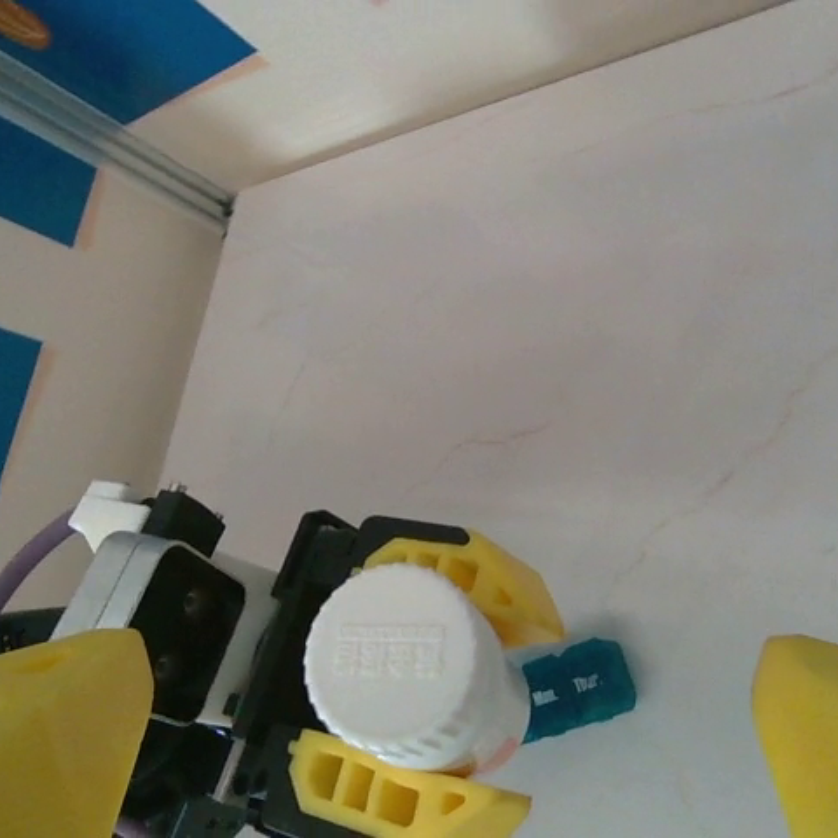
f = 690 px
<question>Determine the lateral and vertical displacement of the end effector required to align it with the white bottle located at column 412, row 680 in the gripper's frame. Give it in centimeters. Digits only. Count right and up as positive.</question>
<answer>(-0.8, -4.1)</answer>
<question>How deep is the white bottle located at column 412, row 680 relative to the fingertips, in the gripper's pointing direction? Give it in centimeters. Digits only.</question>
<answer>3.5</answer>
